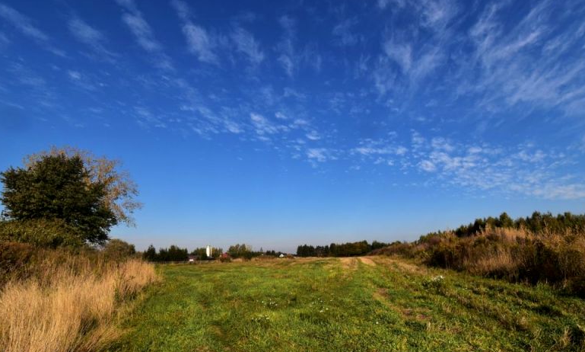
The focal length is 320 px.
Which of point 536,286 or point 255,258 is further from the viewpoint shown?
point 255,258

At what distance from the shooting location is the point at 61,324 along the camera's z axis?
536 centimetres

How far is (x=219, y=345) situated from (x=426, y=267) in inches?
614

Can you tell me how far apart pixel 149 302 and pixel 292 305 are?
4.75m

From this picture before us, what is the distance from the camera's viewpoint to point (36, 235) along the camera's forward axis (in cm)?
1595

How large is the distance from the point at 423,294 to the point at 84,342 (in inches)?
328

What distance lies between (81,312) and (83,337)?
1308 mm

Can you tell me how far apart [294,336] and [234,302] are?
4.10m

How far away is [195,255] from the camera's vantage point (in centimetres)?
4584

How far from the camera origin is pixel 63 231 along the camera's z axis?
18.9 m

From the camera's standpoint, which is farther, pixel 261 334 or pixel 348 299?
pixel 348 299

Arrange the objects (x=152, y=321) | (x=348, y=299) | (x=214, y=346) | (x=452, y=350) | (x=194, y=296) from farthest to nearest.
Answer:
(x=194, y=296) > (x=348, y=299) > (x=152, y=321) > (x=214, y=346) > (x=452, y=350)

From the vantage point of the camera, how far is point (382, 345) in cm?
511

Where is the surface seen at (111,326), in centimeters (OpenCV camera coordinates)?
(-386, 326, 687)

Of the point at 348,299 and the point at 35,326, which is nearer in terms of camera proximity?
the point at 35,326

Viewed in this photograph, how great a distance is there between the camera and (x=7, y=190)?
2532cm

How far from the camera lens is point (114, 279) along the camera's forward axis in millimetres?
11555

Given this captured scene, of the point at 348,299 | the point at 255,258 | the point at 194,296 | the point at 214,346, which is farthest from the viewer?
the point at 255,258

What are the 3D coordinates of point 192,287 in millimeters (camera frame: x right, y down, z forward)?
(-4204, 4820, 13518)

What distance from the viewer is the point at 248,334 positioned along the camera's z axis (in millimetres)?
6358

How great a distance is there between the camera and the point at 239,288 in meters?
12.5

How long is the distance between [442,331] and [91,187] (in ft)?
106

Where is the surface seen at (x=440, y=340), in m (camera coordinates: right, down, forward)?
(2.55, 2.84, 5.11)
